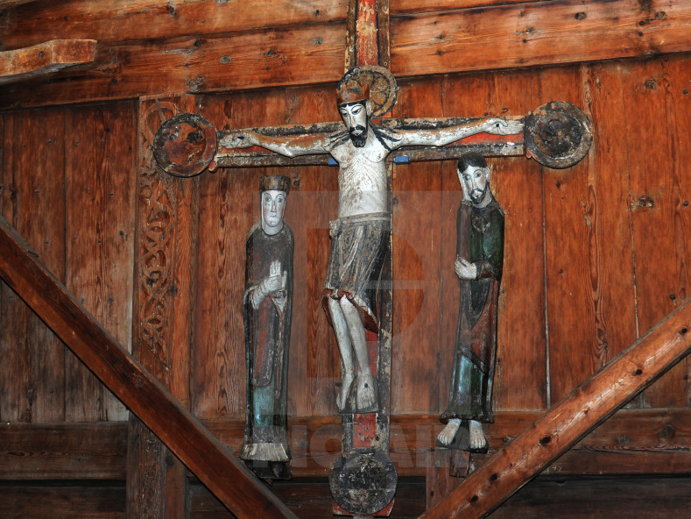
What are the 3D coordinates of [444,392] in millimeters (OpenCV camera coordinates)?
(453, 607, 4349)

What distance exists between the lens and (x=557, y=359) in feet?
14.0

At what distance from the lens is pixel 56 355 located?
4828 millimetres

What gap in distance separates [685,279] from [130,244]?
266 cm

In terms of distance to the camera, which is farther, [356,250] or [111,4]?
[111,4]

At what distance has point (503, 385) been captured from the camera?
4294 mm

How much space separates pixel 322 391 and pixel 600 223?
1.50 metres

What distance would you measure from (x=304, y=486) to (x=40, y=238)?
187 cm

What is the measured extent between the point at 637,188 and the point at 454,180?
0.83 m

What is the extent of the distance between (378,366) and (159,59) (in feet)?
6.51

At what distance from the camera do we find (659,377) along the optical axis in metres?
4.05

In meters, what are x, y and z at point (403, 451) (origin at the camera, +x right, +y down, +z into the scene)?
(0.26, 0.87, 4.29)

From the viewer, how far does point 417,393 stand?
438 centimetres

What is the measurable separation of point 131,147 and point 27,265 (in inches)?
31.2

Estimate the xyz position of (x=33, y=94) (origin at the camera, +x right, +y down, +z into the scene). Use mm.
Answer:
(-1631, -863, 5060)

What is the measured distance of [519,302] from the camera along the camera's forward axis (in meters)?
4.34

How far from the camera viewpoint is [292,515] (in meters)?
4.15

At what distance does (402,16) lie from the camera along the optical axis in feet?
15.4

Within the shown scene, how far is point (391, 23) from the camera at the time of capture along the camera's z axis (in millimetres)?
4714

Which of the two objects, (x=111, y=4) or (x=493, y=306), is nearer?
(x=493, y=306)
